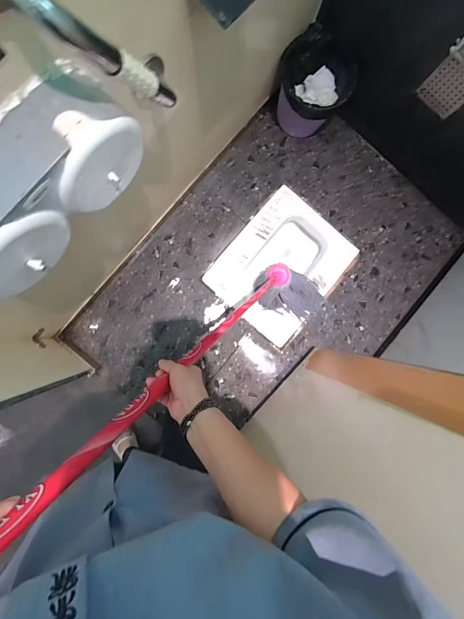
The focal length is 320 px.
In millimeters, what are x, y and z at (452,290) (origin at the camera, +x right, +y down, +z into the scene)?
(757, -65, 1099)

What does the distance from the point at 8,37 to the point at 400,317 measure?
129.6cm

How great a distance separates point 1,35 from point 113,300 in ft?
2.81

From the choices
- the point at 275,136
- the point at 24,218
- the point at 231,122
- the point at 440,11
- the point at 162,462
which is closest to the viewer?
the point at 24,218

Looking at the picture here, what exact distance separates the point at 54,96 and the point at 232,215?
822 mm

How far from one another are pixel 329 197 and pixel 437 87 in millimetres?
431

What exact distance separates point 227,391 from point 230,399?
3.2 cm

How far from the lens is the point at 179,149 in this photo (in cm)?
91.6

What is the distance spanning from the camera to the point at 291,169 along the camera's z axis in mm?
1229

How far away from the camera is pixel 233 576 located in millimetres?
235

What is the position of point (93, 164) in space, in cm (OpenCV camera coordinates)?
(-20.5, -21.6, 47.5)

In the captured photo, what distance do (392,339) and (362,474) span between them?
2.538 feet

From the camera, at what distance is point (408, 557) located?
1.318 ft

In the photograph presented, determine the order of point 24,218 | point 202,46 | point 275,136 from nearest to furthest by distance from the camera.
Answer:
point 24,218, point 202,46, point 275,136

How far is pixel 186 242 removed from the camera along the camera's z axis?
119.4cm

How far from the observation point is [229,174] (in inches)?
47.38

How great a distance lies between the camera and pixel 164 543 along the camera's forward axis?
0.26 m

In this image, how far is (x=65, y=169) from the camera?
450mm

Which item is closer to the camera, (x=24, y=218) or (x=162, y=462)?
(x=24, y=218)

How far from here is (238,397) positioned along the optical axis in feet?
3.89

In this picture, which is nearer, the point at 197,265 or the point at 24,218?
the point at 24,218

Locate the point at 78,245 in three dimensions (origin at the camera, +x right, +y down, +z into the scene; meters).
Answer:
(-0.425, -0.177, 0.884)
